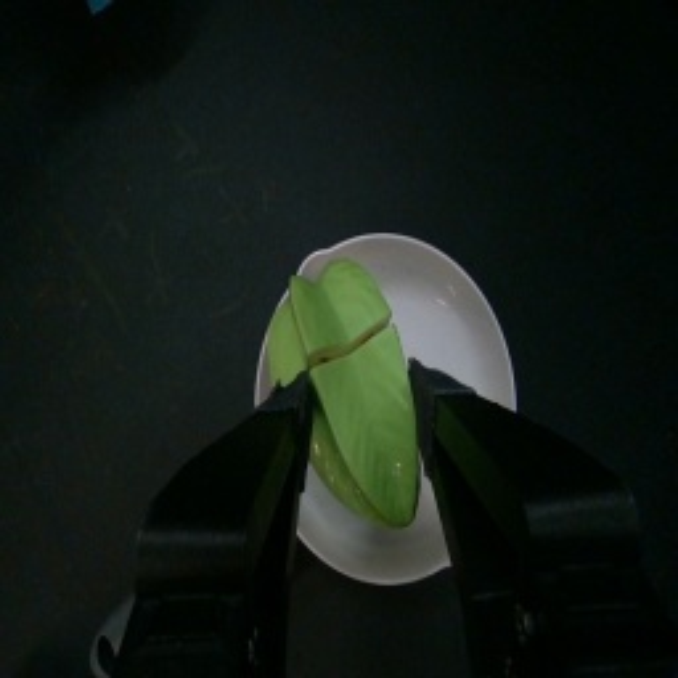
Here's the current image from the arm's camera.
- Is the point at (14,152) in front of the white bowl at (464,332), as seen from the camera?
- no
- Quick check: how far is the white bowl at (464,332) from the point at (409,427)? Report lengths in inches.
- They're about 3.7 in apart.
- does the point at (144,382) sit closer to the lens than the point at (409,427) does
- no
